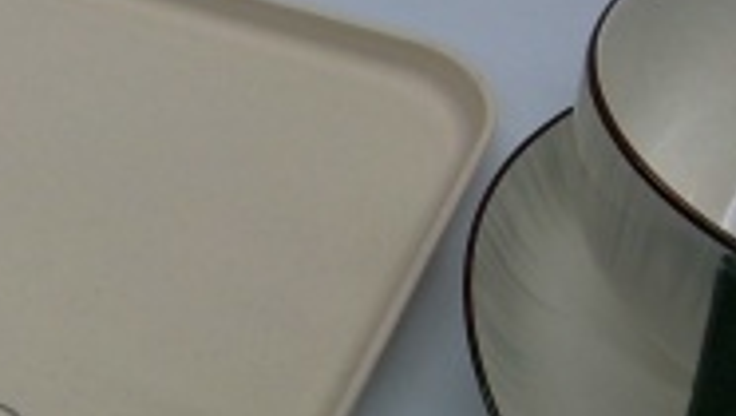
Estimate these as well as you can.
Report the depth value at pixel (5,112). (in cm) Pixel (5,112) sits about 25.5 centimetres away.
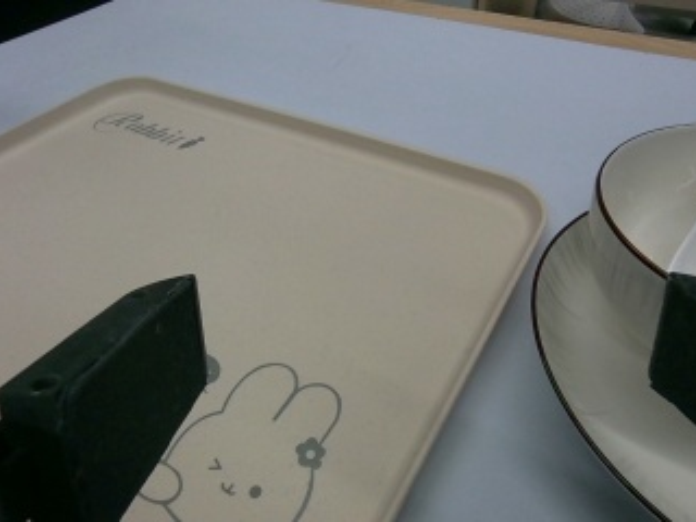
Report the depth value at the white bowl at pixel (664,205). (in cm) The white bowl at pixel (664,205) sits about 19.5 centimetres away.
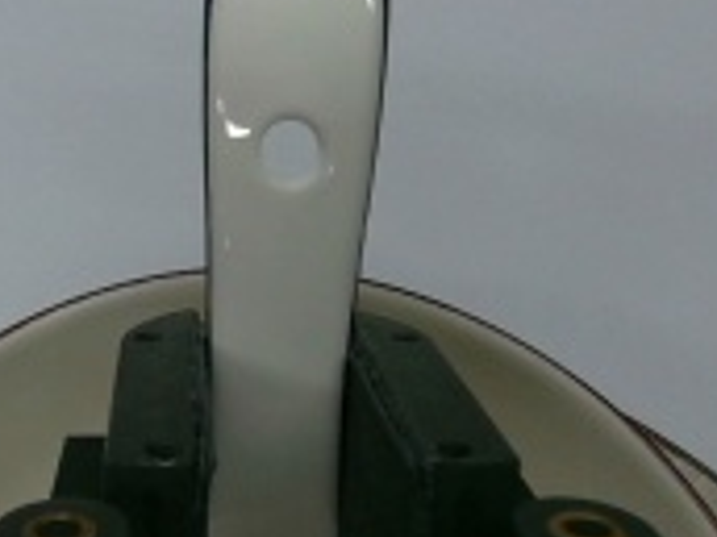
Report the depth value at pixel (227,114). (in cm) Pixel (227,114) sits about 8.9 centimetres away.
